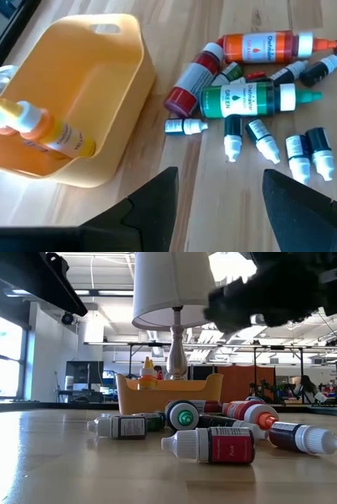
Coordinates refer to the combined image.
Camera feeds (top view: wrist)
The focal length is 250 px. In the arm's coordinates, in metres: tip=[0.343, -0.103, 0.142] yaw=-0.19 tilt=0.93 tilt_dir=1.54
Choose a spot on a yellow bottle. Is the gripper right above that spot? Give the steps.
Yellow bottle: pixel (42, 133)
Spot straight below the gripper: (247, 238)
Gap right in the picture ~ -0.188 m
Gap up in the picture ~ 0.093 m
Picture right, in the arm's axes = (cos(yaw), sin(yaw)) = (cos(-0.19), sin(-0.19)) = (0.982, -0.189)
Picture up, in the arm's axes = (-sin(yaw), cos(yaw)) = (0.189, 0.982)
Move = gap right * picture right + gap up * picture up = -0.188 * (0.982, -0.189) + 0.093 * (0.189, 0.982) = (-0.167, 0.127) m
New position = tip + move = (0.343, -0.103) + (-0.167, 0.127) = (0.176, 0.024) m
Length of the move = sqrt((-0.167)**2 + 0.127**2) = 0.210 m
Lined up (within 0.02 m)? 0.210 >= 0.02, so no
